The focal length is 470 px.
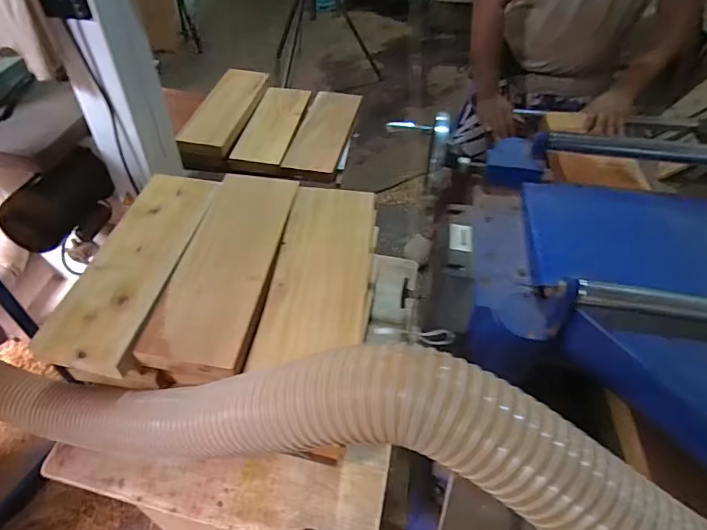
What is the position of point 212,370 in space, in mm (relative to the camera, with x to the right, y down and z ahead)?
(-238, 177, 764)

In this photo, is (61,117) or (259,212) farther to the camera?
(61,117)

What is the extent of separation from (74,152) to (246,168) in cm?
56.9

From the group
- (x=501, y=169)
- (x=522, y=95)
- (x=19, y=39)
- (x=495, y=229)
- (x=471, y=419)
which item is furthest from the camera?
(x=522, y=95)

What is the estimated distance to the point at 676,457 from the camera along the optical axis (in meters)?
0.66

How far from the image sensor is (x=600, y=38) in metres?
1.41

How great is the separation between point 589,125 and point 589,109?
0.210 feet

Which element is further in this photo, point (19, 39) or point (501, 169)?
point (19, 39)

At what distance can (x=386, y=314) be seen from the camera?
1261mm

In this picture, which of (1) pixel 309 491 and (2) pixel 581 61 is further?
(2) pixel 581 61

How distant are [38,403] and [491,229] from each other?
0.94 meters

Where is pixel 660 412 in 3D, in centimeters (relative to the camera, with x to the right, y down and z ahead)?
(40.9, 19.9, 67.3)

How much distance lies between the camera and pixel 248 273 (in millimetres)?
906

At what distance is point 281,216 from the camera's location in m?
1.02

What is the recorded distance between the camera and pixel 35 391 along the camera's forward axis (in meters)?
0.91

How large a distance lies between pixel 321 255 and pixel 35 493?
118.0cm

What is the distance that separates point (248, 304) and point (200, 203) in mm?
319

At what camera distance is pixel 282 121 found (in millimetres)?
1822

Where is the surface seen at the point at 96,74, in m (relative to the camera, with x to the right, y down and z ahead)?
(-0.615, -0.456, 1.059)

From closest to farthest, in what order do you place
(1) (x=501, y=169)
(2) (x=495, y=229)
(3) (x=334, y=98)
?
(2) (x=495, y=229), (1) (x=501, y=169), (3) (x=334, y=98)

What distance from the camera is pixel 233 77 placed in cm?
186.0

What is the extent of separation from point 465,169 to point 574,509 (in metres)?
0.59

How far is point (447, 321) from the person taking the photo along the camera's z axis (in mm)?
784
